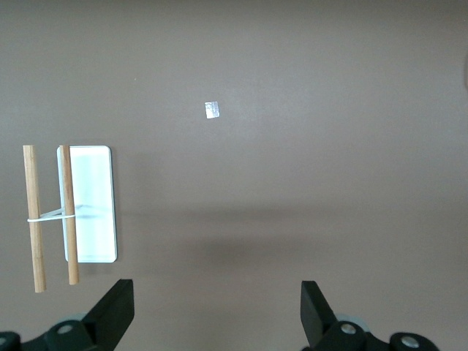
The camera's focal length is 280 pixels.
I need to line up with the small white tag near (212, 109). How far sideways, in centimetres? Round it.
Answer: 4 centimetres left
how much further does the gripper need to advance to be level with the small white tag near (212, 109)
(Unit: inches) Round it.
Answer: 16 inches
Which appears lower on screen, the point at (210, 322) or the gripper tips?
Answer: the point at (210, 322)
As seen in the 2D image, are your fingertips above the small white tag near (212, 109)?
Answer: no
